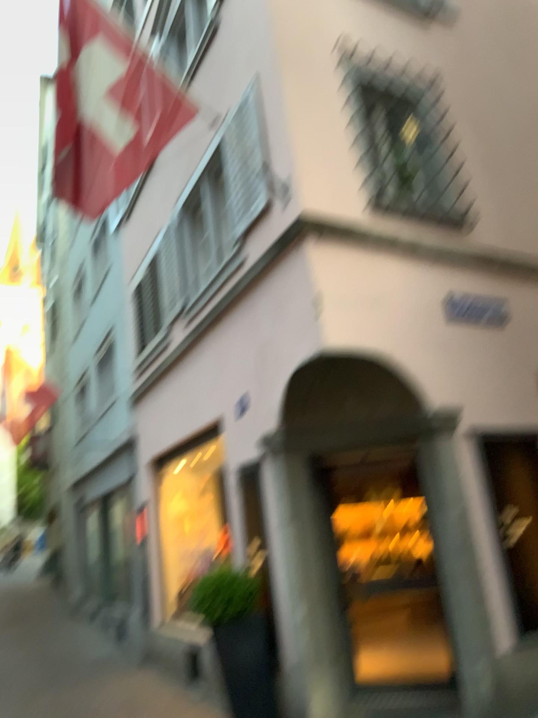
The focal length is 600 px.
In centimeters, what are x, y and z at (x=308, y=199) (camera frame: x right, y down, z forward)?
(31, -118, 467)

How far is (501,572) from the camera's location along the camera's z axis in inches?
176

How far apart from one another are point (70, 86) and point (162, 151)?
29.6 inches

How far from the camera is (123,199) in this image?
4062 mm

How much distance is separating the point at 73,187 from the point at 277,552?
3.03 meters

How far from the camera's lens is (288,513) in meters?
4.68

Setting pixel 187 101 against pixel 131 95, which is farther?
pixel 187 101

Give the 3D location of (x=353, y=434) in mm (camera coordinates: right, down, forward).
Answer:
(694, 677, 4891)

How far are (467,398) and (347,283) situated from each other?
1.34m

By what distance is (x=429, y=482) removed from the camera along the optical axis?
15.5 ft

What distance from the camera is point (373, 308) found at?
15.1 feet

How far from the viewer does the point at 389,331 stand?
460cm

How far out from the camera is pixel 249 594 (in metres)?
4.73

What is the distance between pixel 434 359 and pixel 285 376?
1179mm

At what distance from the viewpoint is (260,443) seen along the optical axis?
491 centimetres

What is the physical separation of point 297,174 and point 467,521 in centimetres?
291

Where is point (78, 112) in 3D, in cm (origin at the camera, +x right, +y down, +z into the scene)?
(-130, -164, 413)

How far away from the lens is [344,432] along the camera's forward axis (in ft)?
16.0

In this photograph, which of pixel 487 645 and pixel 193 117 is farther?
pixel 193 117

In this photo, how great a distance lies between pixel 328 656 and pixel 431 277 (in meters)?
3.06
